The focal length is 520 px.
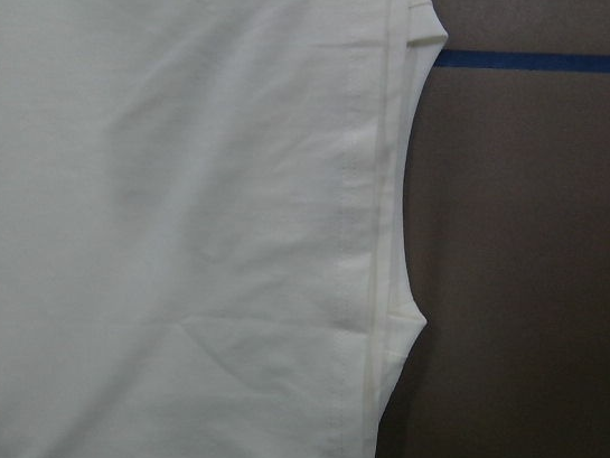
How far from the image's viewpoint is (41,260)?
0.32 metres

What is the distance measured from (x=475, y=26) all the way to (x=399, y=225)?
0.12 metres

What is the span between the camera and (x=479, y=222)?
11.59 inches

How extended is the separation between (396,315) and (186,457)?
149 mm

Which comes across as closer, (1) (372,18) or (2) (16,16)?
(1) (372,18)

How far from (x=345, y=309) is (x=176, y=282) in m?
0.10

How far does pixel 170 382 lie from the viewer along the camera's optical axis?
310mm

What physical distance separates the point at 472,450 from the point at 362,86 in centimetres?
21.8

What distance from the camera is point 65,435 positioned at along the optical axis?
31.3 centimetres

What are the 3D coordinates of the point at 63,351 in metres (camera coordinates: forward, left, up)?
(0.317, 0.145, -0.073)

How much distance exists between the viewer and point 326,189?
0.976ft

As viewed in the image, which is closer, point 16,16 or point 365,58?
point 365,58

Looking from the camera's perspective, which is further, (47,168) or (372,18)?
(47,168)

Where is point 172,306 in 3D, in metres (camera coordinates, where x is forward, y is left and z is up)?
(0.311, 0.078, -0.046)

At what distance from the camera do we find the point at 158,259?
313mm

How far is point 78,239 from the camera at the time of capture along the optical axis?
0.32m

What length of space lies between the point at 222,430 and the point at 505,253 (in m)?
0.19

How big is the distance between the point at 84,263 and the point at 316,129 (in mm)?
162

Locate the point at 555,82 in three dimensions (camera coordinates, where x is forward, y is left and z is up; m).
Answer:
(0.291, -0.144, 0.084)

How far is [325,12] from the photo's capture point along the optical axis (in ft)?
0.98

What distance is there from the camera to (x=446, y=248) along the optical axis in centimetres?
29.7
